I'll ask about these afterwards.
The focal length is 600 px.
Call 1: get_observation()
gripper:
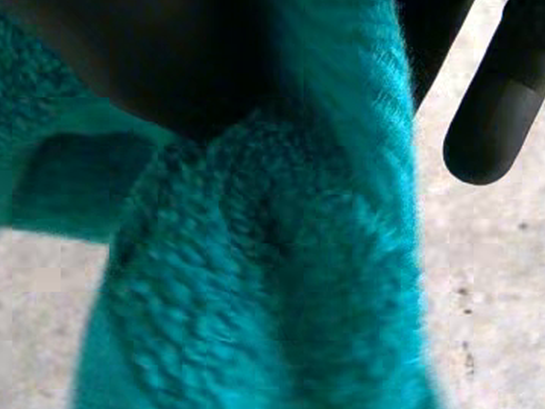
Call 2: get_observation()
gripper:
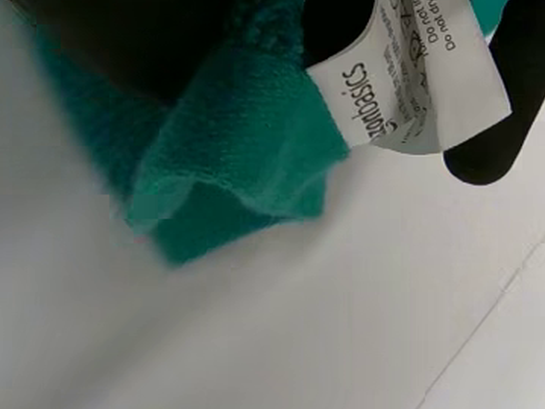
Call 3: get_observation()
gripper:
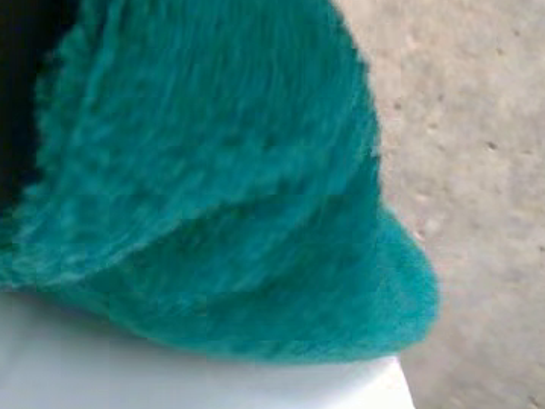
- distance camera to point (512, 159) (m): 0.503
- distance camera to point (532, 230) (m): 0.527
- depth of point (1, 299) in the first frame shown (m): 0.516
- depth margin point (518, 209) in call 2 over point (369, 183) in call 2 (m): 0.041
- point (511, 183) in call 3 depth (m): 0.511
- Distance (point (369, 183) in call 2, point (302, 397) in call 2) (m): 0.078
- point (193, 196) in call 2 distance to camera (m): 0.182
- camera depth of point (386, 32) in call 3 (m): 0.466
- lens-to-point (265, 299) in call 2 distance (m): 0.191
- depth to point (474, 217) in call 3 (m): 0.523
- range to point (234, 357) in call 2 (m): 0.183
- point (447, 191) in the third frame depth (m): 0.516
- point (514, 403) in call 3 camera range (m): 0.600
